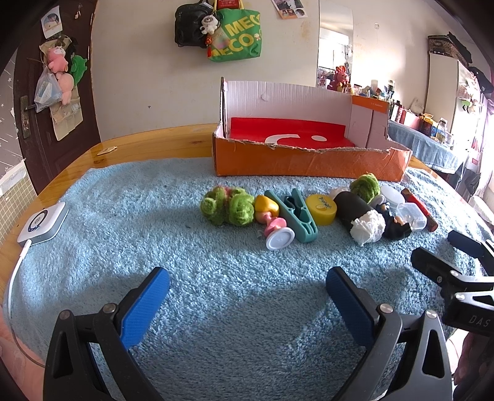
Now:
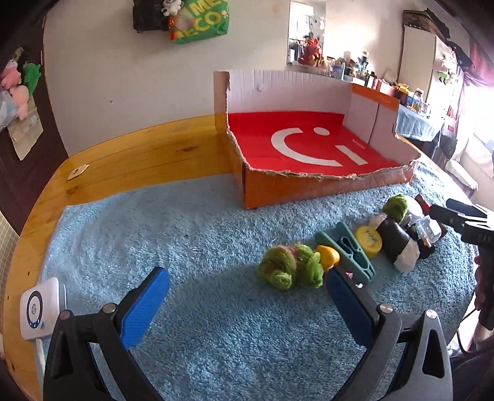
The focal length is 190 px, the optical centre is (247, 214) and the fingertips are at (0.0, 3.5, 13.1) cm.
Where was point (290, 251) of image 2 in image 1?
[224, 188]
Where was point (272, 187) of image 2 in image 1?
[236, 156]
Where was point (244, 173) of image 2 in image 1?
[213, 142]
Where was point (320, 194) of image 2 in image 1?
[287, 173]
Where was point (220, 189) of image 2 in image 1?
[206, 165]
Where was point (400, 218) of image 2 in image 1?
[368, 196]
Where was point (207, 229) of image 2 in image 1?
[182, 183]
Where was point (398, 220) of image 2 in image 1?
[366, 198]
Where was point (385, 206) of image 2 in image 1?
[352, 184]
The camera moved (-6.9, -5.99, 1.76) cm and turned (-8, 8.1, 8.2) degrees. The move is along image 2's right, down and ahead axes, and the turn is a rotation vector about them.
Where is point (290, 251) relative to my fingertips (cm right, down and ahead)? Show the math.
Match in image 1: (224, 188)
Lens distortion: small
With the camera's turn undone = (224, 188) rotated by (8, -8.1, -8.2) degrees = (189, 165)
Parallax in x = 189 - 290 = -101 px
Pixels from centre = 189 - 247 = -58 px
Depth = (focal length * move right - pixels from centre * move ahead) / parallax = (190 * (-6.9) - (-58) * 1.76) / (-101) = (-1311 - (-102.08)) / (-101) = -1208.92 / (-101) = 12.0 cm
Right of the camera = (x - centre x) * depth / focal length = (290 - 247) * 12.0 / 190 = 2.7 cm
Down from the camera = (y - centre y) * depth / focal length = (251 - 214) * 12.0 / 190 = 2.3 cm
Offset = (right, down, depth) - fingertips = (2.7, 2.3, 12.0) - (0.0, 3.5, 13.1) = (2.7, -1.2, -1.1) cm
Is that point where the fingertips would close? maybe
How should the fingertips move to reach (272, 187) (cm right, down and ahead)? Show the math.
Match in image 1: (236, 156)
Lens distortion: small
With the camera's turn undone = (236, 156) rotated by (8, -8.1, -8.2) degrees = (196, 128)
Parallax in x = 196 - 272 = -76 px
Pixels from centre = 196 - 247 = -51 px
Depth = (focal length * move right - pixels from centre * move ahead) / parallax = (190 * (-6.9) - (-51) * 1.76) / (-76) = (-1311 - (-89.76)) / (-76) = -1221.24 / (-76) = 16.1 cm
Right of the camera = (x - centre x) * depth / focal length = (272 - 247) * 16.1 / 190 = 2.1 cm
Down from the camera = (y - centre y) * depth / focal length = (187 - 214) * 16.1 / 190 = -2.3 cm
Offset = (right, down, depth) - fingertips = (2.1, -2.3, 16.1) - (0.0, 3.5, 13.1) = (2.1, -5.8, 3.0) cm
Is that point where the fingertips would close? no
